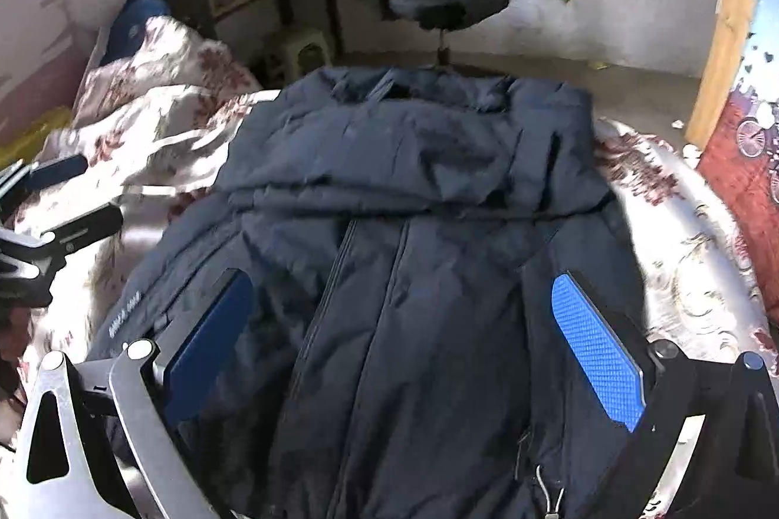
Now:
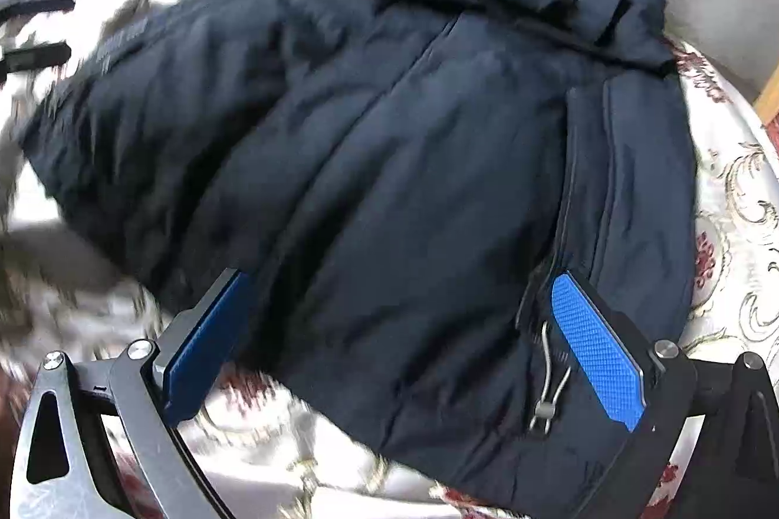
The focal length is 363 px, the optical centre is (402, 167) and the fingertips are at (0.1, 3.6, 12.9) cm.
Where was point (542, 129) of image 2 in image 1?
[506, 328]
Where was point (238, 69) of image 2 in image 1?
[249, 348]
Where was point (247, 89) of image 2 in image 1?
[266, 365]
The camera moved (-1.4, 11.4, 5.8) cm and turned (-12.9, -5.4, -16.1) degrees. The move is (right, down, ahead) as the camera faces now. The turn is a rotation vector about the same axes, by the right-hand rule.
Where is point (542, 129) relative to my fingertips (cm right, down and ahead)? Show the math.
In image 1: (506, 328)
Lens distortion: too large to triangulate
Depth ≈ 20.5 cm
Right of the camera ≈ 8.4 cm
Down from the camera ≈ -2.3 cm
From the fingertips = (right, down, depth) - fingertips = (8.4, -2.3, 20.5) - (0.1, 3.6, 12.9) = (8.3, -5.9, 7.6) cm
If I closed now, would that point be between the fingertips? no
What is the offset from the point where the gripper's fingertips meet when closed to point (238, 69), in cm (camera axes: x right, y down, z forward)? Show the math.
In image 1: (249, 348)
Lens distortion: too large to triangulate
Depth ≈ 21.7 cm
Right of the camera ≈ -10.9 cm
Down from the camera ≈ -6.5 cm
From the fingertips = (right, down, depth) - fingertips = (-10.9, -6.5, 21.7) - (0.1, 3.6, 12.9) = (-11.0, -10.1, 8.8) cm
If I closed now, would that point be between the fingertips? no
